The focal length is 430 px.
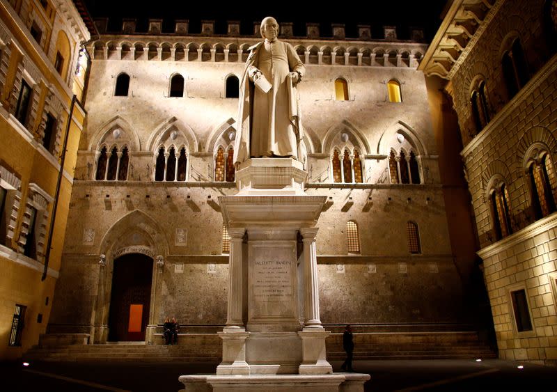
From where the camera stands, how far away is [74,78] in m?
21.0

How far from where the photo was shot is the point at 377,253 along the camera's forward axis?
20.4 m

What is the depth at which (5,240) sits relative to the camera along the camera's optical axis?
14.6 metres

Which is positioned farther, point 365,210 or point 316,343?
point 365,210

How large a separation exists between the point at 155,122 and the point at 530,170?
16647 mm

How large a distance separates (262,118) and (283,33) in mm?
17885

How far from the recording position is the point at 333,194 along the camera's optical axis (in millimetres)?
21188

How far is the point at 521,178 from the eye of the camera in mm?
15227

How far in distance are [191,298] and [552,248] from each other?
13.8 metres

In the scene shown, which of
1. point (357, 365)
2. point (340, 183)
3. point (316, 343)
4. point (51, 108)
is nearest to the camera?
point (316, 343)

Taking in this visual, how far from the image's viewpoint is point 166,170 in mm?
21172

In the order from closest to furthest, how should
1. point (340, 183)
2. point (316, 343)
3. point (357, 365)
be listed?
point (316, 343), point (357, 365), point (340, 183)

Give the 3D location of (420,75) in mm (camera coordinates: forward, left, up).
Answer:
(23953, -7824, 6651)

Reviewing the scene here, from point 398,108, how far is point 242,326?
63.9ft

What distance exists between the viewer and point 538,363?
1416 centimetres

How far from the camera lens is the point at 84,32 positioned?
21.1 metres

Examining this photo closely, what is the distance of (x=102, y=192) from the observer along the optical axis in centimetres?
2041

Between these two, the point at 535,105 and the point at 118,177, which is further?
the point at 118,177

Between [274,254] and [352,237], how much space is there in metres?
14.7

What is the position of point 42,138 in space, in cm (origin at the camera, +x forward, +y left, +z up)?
(1762, 958, 232)

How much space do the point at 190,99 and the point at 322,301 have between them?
12.1 meters

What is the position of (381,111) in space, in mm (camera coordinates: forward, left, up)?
(23047, -5456, 4513)

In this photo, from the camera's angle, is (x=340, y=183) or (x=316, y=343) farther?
(x=340, y=183)
